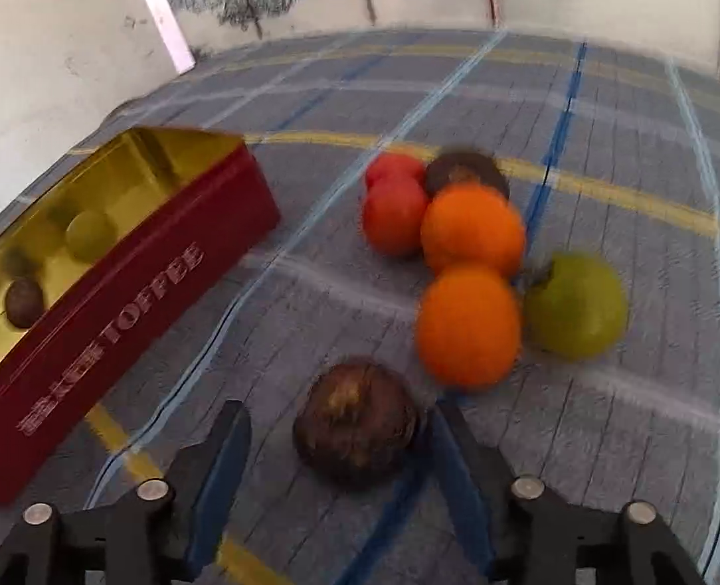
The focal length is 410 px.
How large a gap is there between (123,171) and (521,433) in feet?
1.072

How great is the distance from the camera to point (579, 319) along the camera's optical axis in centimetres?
11.1

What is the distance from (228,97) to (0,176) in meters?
1.465

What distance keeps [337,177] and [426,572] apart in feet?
0.668

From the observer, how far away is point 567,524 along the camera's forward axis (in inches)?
2.41

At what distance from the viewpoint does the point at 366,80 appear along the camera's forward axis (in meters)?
0.343

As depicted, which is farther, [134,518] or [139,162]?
[139,162]

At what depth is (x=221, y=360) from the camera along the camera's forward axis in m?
0.159

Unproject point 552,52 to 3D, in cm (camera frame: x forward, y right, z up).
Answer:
(33.4, 20.1, 24.7)

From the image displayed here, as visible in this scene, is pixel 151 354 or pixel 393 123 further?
pixel 393 123

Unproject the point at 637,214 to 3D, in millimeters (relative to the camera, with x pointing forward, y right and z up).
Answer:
(166, 138, 40)

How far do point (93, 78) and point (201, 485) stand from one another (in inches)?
74.27

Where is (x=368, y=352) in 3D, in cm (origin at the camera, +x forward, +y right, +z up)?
(14.8, 0.3, -2.2)

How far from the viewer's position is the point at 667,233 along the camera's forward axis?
0.154 meters

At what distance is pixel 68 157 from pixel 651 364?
2.251 ft

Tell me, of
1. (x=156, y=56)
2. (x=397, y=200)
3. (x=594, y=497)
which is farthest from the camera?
(x=156, y=56)

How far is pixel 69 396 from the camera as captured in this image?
145 millimetres

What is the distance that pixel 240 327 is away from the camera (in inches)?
6.65

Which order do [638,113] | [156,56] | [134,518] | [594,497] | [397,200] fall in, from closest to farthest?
1. [134,518]
2. [594,497]
3. [397,200]
4. [638,113]
5. [156,56]

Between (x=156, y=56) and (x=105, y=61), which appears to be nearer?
(x=105, y=61)

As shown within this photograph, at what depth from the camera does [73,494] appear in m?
0.125

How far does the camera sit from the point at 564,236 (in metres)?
0.166

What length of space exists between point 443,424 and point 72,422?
0.538 feet
